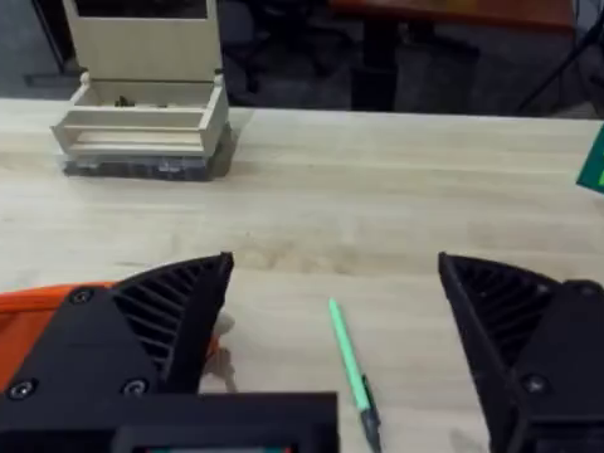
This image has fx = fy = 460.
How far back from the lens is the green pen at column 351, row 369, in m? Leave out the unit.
0.398
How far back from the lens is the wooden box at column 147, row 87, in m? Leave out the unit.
0.621
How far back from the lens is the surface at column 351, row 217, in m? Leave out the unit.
0.536
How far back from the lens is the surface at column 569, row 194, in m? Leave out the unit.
0.548
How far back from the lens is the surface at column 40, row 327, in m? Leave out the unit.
0.359
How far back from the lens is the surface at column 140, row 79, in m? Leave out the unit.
0.616
